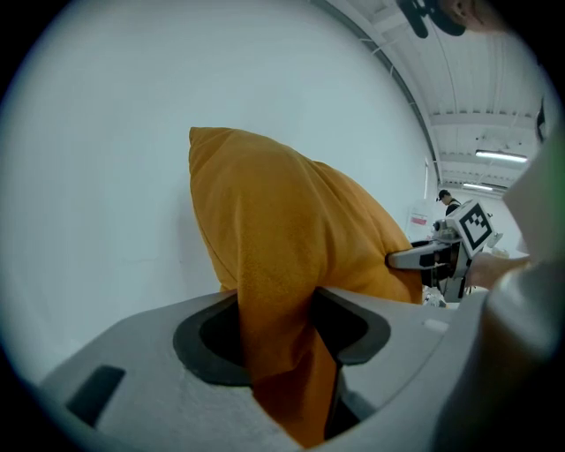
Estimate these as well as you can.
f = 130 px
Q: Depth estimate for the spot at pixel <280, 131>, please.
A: Approximately 397mm.
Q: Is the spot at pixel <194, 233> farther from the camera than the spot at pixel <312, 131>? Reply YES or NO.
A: NO.
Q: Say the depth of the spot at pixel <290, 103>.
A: Depth: 385mm.
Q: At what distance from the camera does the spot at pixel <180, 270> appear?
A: Its depth is about 354mm.
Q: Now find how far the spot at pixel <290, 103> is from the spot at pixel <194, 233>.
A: approx 550mm
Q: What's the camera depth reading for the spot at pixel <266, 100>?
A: Close to 350mm.
